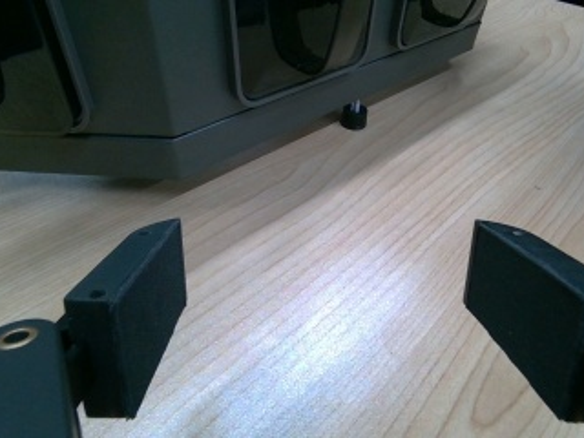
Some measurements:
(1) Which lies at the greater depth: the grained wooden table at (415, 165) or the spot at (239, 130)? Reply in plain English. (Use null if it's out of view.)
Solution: In this photo, of the grained wooden table at (415, 165) and the spot at (239, 130), the more distant one is the grained wooden table at (415, 165).
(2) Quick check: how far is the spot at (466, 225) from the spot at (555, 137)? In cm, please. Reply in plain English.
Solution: The 3D distance between the spot at (466, 225) and the spot at (555, 137) comes to 11.5 centimeters.
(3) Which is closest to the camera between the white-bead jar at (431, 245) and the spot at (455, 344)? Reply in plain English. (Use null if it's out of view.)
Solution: null
